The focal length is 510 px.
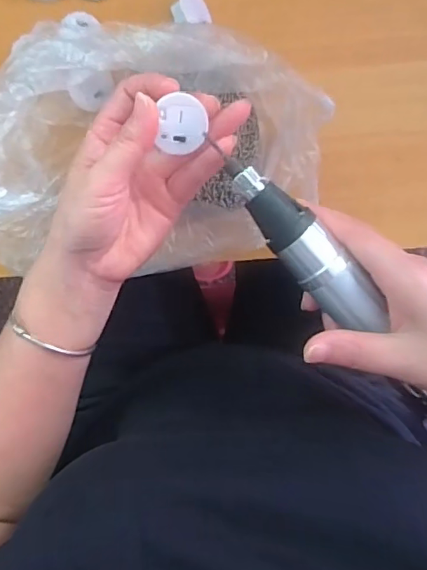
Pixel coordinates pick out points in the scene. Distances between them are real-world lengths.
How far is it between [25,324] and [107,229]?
0.269ft

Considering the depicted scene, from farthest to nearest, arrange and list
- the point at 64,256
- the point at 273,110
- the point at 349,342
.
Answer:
the point at 273,110, the point at 64,256, the point at 349,342

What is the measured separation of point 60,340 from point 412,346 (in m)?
0.206

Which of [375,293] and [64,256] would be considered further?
[64,256]

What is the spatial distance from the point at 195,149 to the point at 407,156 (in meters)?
0.169

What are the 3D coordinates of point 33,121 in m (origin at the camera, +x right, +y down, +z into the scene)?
(-0.121, -0.110, 0.341)

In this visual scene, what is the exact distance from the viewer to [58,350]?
0.319 meters

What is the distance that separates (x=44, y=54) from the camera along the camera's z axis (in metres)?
0.309

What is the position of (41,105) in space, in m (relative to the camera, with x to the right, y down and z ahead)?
(-0.115, -0.120, 0.339)

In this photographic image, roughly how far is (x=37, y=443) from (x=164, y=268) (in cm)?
14.6

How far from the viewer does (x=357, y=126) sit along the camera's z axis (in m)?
0.364

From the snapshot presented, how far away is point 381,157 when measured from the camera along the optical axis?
36.8 centimetres

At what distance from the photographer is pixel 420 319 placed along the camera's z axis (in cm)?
25.5

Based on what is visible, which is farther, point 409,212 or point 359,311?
point 409,212

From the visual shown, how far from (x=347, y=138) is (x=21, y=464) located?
31.6cm

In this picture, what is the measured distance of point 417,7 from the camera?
354mm

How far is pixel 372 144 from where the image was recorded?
366 millimetres

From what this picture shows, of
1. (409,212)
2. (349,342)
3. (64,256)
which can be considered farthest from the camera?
(409,212)

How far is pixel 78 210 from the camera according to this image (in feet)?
0.928

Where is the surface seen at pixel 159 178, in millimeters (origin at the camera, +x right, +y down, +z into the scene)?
(-33, -65, 309)

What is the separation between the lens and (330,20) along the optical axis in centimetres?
35.4

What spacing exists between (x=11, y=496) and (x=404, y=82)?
38.7 centimetres

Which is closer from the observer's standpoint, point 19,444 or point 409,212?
point 19,444
